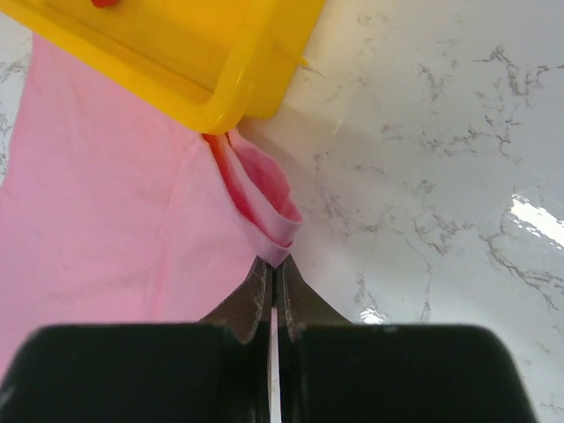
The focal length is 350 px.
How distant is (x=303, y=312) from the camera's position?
84 mm

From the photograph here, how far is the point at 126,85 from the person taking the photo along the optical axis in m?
0.171

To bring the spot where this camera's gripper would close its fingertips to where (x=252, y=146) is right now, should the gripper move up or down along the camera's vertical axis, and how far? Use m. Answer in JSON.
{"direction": "up", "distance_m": 0.056}

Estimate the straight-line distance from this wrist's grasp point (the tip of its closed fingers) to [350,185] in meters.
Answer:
0.063

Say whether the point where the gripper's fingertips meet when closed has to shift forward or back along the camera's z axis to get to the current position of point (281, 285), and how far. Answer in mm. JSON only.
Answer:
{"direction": "back", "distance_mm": 44}

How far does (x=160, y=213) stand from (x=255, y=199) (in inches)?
4.37

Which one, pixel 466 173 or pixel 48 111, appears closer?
pixel 466 173

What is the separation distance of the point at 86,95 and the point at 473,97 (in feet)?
0.913

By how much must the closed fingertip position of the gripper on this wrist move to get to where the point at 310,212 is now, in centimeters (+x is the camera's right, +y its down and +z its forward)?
(1.9, -2.0, 4.7)

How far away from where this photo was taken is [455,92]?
158mm

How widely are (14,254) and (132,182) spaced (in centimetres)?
19.8

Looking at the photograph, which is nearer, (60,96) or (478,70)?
(478,70)

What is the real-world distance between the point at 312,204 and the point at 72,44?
0.160m

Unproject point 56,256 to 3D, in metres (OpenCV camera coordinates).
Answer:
(-0.206, 0.040, 0.315)

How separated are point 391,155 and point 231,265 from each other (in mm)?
112

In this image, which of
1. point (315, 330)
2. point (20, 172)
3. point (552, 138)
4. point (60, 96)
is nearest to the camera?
point (315, 330)

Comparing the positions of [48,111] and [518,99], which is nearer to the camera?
[518,99]

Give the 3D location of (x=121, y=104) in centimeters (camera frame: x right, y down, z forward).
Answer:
(-12.0, -8.1, 25.9)

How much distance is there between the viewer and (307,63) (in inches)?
7.23

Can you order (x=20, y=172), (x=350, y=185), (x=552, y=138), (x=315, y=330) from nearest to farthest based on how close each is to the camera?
(x=315, y=330), (x=552, y=138), (x=350, y=185), (x=20, y=172)

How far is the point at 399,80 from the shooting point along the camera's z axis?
0.554 feet

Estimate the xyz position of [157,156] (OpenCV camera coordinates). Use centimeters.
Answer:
(-8.7, -4.0, 24.4)

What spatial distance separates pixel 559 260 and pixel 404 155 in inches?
3.09

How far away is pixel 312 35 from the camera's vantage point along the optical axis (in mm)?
188

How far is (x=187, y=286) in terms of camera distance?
0.766 feet

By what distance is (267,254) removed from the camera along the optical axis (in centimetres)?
13.7

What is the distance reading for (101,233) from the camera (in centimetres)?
28.1
